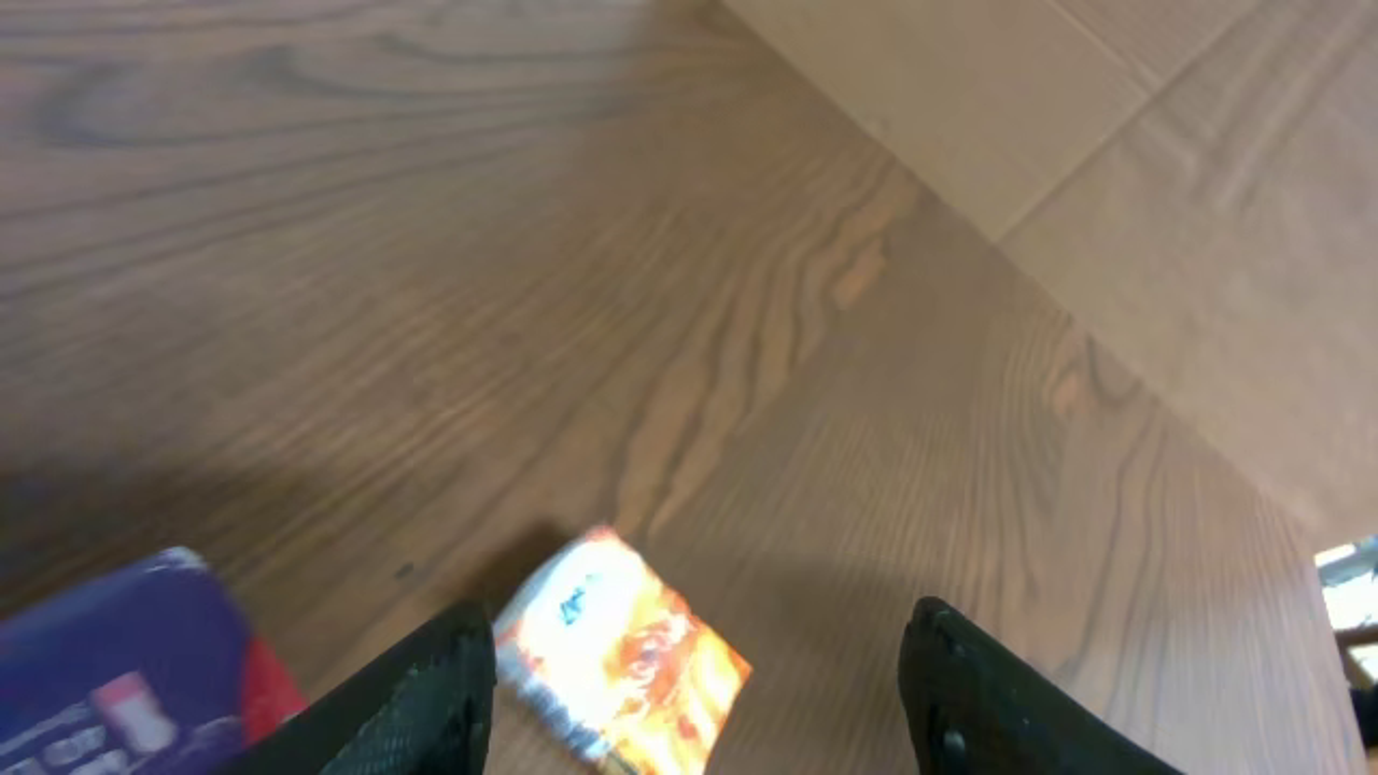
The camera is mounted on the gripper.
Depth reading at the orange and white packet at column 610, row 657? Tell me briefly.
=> I'd say 0.207 metres.
